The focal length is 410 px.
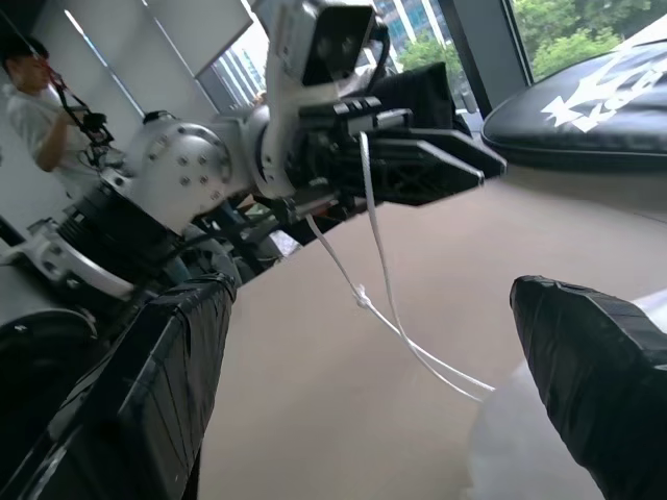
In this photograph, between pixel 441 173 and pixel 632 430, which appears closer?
pixel 632 430

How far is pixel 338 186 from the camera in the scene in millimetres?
234

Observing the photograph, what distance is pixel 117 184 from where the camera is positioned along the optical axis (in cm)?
24.9

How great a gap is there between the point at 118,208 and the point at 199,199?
0.05m

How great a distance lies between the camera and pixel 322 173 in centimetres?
23.6

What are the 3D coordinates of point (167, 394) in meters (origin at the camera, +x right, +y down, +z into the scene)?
(-0.023, 0.022, 0.062)

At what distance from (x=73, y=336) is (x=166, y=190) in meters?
0.10

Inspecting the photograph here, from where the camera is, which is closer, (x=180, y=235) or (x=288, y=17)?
(x=288, y=17)

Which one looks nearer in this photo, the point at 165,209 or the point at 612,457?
the point at 612,457

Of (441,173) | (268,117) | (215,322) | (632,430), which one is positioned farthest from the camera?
(268,117)

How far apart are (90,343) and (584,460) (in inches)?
10.12

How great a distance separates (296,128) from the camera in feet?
0.79

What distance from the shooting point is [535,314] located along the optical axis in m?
0.09

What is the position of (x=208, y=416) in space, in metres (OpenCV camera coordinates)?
(-0.022, 0.033, 0.082)

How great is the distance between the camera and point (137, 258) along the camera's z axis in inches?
10.29

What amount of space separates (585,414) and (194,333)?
7.1 cm

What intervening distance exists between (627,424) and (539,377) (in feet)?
0.08

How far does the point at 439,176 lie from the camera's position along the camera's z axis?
0.18 m

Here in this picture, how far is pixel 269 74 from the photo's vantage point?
226mm

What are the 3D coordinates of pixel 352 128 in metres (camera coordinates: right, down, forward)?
(0.017, -0.065, 0.218)

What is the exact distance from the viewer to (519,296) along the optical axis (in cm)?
9.6

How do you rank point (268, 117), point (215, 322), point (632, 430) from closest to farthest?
point (632, 430) → point (215, 322) → point (268, 117)
